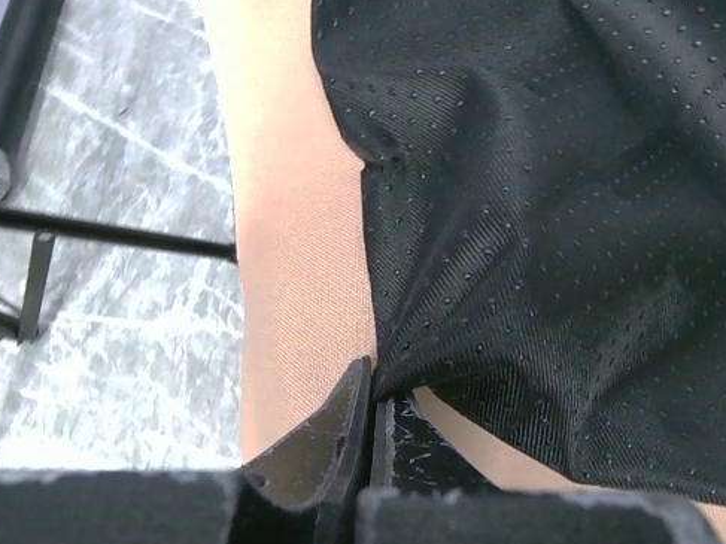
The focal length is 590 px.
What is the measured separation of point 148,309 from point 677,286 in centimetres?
41.1

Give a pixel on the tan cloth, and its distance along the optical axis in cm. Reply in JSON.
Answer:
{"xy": [289, 185], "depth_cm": 18.1}

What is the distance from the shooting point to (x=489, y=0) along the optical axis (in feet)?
0.586

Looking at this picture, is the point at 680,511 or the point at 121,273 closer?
the point at 680,511

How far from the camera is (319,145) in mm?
178

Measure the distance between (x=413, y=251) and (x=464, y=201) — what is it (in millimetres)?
19

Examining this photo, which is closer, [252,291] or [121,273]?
[252,291]

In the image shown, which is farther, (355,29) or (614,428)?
(355,29)

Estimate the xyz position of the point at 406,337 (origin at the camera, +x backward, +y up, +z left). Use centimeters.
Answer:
(-13.7, -1.5, -1.0)

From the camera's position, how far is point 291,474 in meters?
0.079

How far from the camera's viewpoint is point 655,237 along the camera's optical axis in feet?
0.527

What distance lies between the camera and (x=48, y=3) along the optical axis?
1.868 ft

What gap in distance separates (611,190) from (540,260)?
0.115ft

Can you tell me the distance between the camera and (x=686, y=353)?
0.517 feet

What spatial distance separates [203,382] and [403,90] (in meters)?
0.338

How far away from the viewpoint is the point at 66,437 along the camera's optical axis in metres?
0.452

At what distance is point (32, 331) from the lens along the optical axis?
17.91 inches

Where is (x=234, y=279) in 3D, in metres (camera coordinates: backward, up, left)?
(-0.475, -0.006, 0.101)
